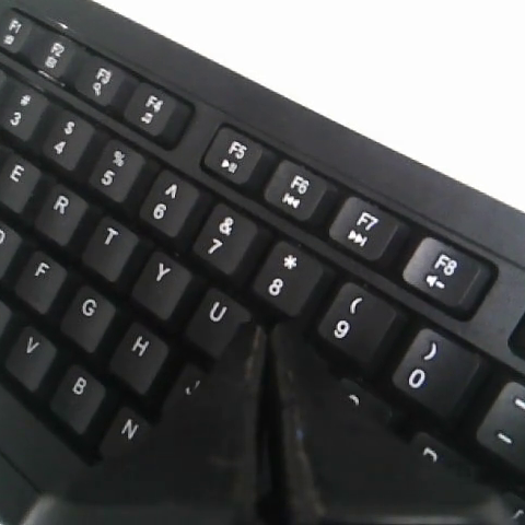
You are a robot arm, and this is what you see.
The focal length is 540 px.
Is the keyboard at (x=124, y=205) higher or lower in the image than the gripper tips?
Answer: higher
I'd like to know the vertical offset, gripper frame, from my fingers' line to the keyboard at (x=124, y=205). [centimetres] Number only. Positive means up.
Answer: 3.1
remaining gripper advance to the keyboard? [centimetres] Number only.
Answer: 4.1
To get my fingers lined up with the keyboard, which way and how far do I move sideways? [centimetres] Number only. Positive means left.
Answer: 3.8
